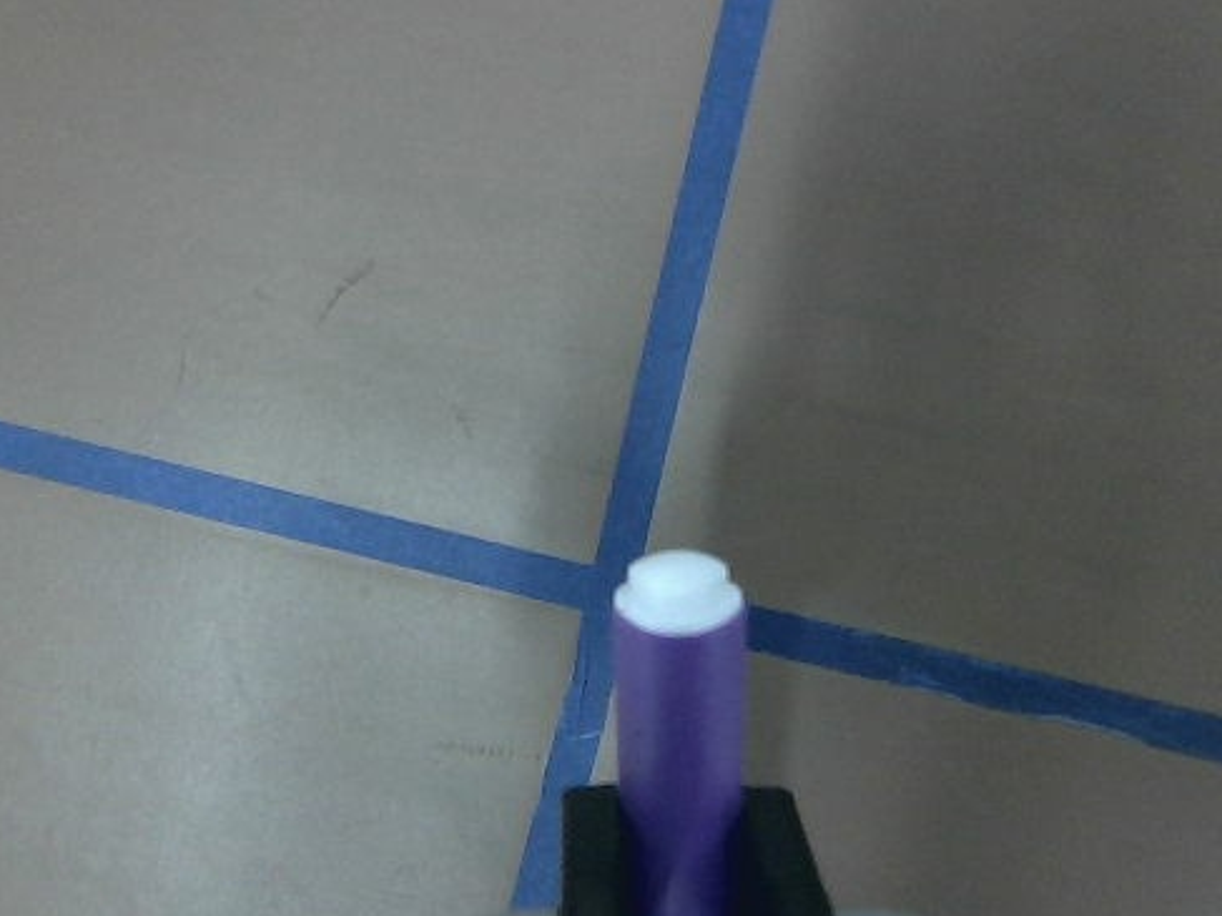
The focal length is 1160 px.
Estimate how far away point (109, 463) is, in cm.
25.3
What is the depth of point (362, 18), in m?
0.245
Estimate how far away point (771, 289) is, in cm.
24.8
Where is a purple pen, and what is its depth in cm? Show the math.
Pixel: (676, 603)
Endpoints: (623, 795), (741, 795)
Size in pixels = 741 − 623 = 118 px
Real size ≈ 1.5 cm
Distance = focal length × real size ÷ size in pixels = 1160 × 1.5 ÷ 118 = 14.7 cm
